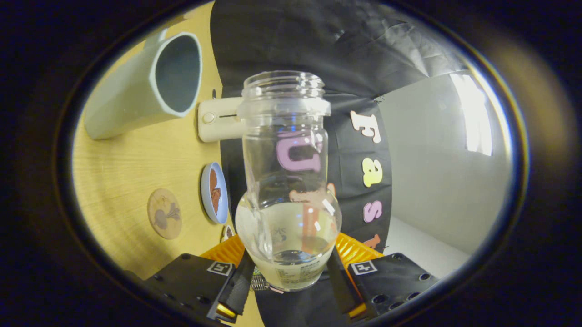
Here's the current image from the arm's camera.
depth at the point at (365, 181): 1087mm
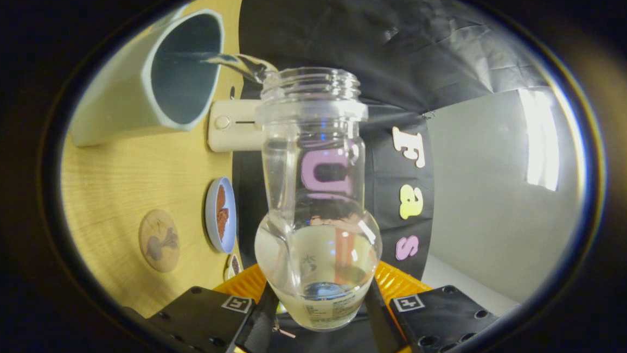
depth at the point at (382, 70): 703mm
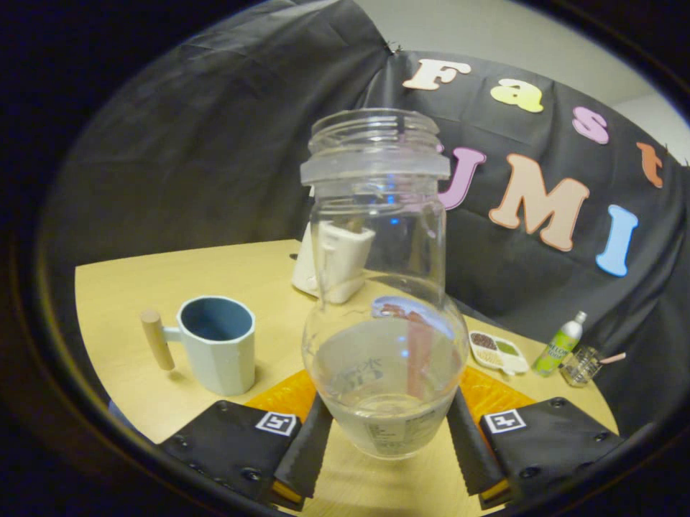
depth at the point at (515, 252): 653mm
